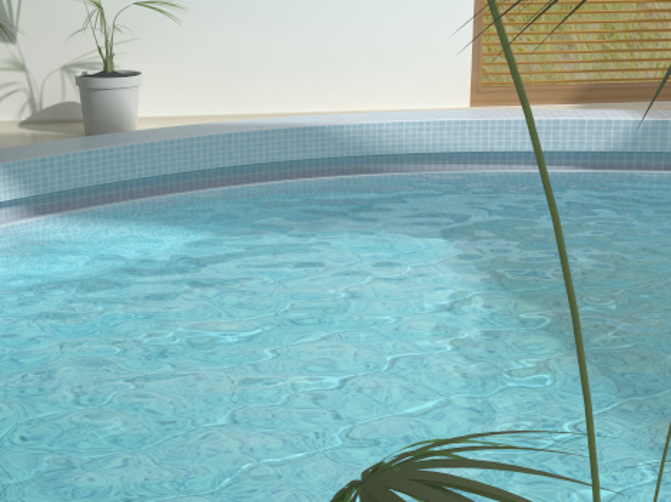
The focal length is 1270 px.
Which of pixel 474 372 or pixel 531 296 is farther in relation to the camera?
pixel 531 296

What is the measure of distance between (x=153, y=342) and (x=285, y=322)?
0.56 metres

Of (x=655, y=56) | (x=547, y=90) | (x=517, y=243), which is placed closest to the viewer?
(x=517, y=243)

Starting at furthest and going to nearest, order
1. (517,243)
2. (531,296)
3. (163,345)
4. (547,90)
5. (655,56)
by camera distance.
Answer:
1. (655,56)
2. (547,90)
3. (517,243)
4. (531,296)
5. (163,345)

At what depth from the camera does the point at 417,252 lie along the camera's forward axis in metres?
6.17

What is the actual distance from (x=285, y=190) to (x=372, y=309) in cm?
228

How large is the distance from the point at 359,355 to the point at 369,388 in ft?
1.09

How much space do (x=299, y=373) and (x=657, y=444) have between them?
125 cm

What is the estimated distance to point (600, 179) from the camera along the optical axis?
7.84 metres

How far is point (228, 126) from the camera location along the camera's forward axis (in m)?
7.59

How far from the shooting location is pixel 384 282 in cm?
567

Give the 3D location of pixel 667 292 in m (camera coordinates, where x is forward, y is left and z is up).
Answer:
(5.59, -1.42, -0.18)

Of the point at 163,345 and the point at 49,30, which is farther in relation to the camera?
the point at 49,30

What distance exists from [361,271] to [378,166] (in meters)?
2.23

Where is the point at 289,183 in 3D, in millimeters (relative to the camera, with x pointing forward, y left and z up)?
(7636, 277, 404)

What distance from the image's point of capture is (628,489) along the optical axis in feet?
12.2

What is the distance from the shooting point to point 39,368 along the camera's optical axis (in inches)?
179

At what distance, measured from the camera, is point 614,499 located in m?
3.64

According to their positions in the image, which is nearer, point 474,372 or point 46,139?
point 474,372

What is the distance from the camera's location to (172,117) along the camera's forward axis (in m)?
8.29

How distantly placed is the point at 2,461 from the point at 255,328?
1.46 meters

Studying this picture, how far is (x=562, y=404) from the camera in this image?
14.2ft

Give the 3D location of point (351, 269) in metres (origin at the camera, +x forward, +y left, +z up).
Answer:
(5.86, -0.07, -0.09)
